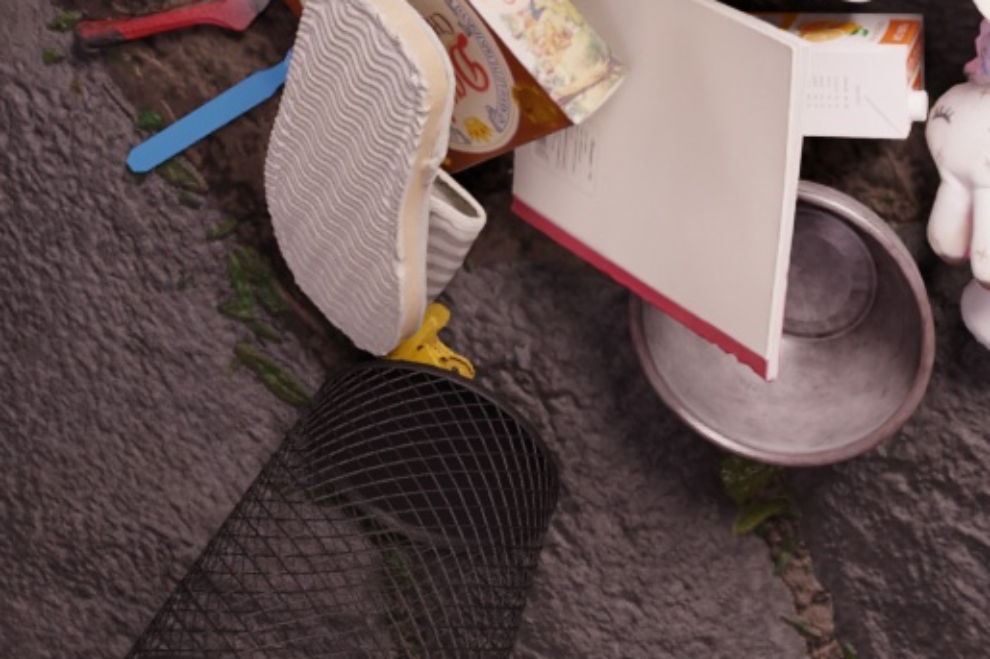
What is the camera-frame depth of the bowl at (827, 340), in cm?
84.8
